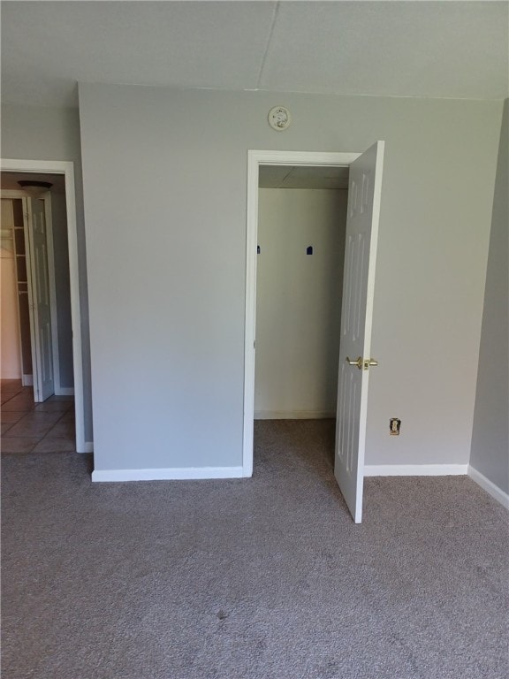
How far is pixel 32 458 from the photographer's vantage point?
3176 millimetres

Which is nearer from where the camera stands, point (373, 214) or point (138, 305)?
point (373, 214)

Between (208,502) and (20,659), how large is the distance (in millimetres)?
1232

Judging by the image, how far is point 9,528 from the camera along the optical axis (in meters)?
2.31

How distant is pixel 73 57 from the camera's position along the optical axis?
214 cm

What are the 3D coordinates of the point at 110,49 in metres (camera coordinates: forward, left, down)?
(2.05, 0.72, -1.44)

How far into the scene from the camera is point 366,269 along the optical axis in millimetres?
2283

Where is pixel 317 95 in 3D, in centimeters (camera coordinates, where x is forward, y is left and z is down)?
(256, -39, -151)

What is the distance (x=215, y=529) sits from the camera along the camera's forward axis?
92.7 inches

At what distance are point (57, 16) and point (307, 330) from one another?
2977 millimetres

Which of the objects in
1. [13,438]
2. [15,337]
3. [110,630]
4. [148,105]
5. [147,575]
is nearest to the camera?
[110,630]

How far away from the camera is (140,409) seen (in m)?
2.80

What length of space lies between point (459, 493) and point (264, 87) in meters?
2.88

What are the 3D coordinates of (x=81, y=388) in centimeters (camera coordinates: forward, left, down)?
(315, 132, 37)

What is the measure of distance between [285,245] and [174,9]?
2357 millimetres

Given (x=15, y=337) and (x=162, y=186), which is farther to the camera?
(x=15, y=337)

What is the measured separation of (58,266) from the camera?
15.6ft

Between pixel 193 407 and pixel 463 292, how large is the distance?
201 centimetres

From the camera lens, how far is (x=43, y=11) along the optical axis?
174 centimetres

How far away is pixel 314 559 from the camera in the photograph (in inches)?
83.3

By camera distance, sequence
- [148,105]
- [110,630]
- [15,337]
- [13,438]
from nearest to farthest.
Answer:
[110,630], [148,105], [13,438], [15,337]

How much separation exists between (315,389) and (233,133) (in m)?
2.51
